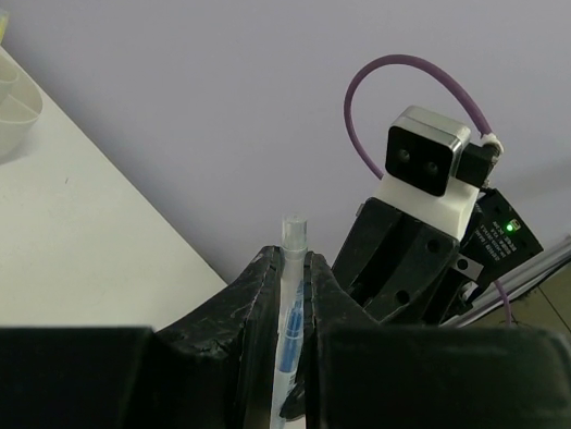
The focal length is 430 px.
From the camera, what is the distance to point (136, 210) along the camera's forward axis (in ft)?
2.510

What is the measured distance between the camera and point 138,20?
0.741m

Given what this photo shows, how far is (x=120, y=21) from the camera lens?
2.453 ft

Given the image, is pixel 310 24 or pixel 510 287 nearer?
pixel 310 24

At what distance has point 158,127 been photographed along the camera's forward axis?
79.8cm

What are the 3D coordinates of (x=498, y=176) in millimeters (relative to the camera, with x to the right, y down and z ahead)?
(357, -63, 694)

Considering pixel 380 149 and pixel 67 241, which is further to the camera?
pixel 380 149

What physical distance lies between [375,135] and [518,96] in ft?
0.755

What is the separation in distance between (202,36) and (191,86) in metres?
0.086

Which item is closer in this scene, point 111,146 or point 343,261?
point 343,261

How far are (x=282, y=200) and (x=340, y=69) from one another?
256 millimetres

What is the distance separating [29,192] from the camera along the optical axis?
611 mm

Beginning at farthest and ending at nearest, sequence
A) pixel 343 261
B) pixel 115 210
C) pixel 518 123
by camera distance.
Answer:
pixel 115 210, pixel 518 123, pixel 343 261

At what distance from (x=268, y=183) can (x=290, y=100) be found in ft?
0.510

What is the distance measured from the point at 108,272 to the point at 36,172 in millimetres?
183

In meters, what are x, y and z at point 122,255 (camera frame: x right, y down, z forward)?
(-0.250, 0.063, 0.670)

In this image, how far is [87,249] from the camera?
0.625 metres

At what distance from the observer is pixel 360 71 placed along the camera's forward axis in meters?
0.654

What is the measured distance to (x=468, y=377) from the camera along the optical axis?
0.031m

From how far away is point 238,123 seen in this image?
0.765 metres

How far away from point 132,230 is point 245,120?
10.59 inches

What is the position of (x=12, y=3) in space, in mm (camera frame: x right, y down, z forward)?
(-484, -374, 776)

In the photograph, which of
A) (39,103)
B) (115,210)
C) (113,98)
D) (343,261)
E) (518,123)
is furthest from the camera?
(113,98)
